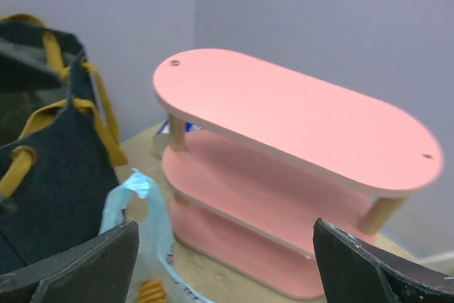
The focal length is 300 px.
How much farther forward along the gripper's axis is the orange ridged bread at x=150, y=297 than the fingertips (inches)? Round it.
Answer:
about 5 inches
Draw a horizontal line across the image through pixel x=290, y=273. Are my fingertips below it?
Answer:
no
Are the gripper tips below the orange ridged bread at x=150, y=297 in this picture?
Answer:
no
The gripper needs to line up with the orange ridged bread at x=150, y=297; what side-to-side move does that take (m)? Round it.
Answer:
0.13 metres left
